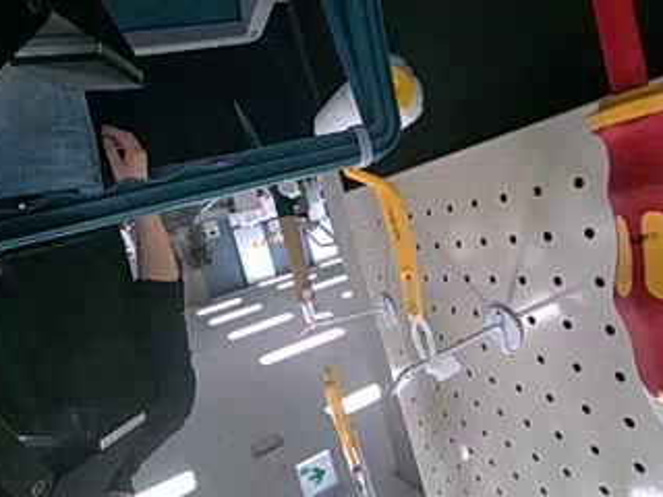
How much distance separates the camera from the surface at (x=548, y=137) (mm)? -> 245 millimeters.
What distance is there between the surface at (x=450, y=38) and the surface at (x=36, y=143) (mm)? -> 862 millimeters.
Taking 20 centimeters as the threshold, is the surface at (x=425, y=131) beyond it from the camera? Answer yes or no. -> Yes.
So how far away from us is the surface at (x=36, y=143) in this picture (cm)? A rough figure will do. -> 89 centimeters.
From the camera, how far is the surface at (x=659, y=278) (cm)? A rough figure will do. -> 12 centimeters.
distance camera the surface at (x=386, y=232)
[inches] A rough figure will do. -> 17 inches.
